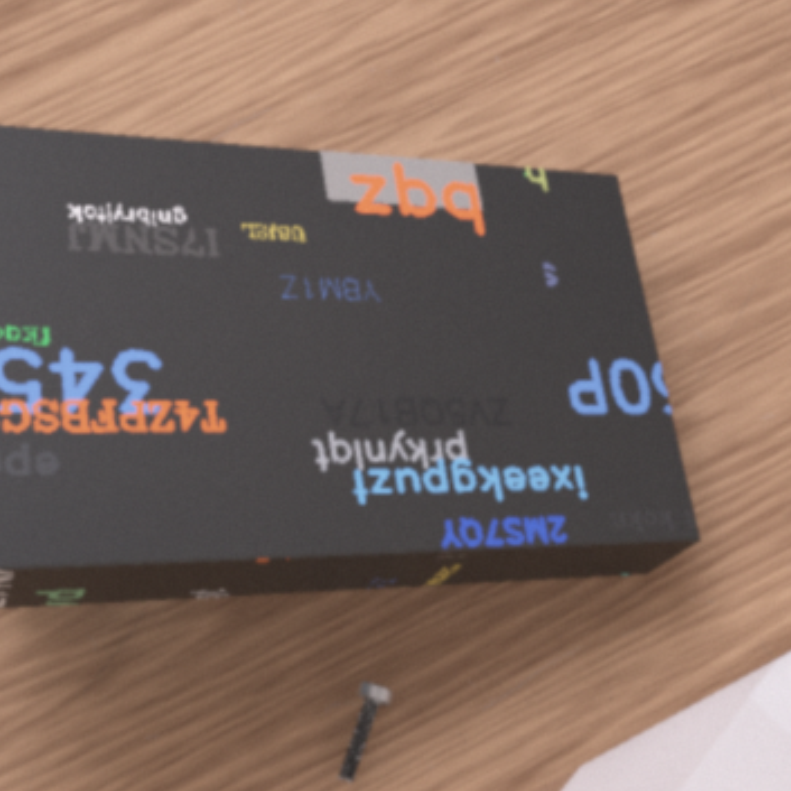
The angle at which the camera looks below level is 67°.
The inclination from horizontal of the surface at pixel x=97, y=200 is 23°.
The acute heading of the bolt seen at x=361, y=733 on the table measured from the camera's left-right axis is 71°.
